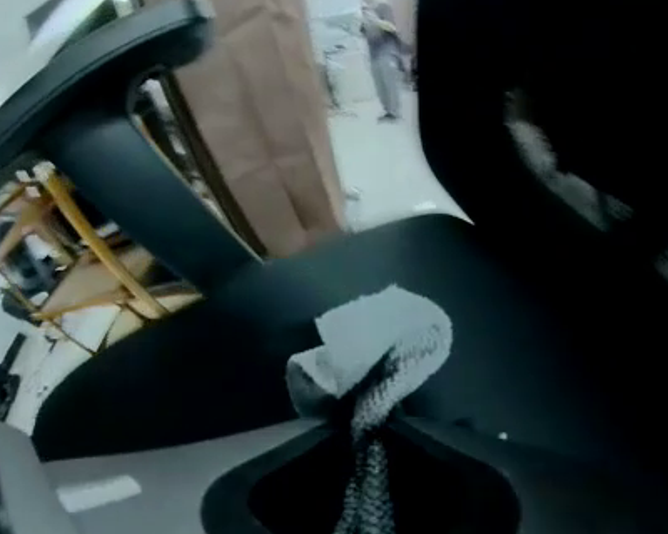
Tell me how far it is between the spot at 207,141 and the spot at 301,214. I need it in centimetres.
I get 29.3 centimetres.
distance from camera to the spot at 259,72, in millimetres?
It's about 450 millimetres away.
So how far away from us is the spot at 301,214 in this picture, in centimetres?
Looks like 68.8 centimetres.
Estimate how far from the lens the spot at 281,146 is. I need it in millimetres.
I'd estimate 553 millimetres.
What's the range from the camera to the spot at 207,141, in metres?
Depth: 0.529 metres.
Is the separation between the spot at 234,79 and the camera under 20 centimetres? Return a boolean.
False
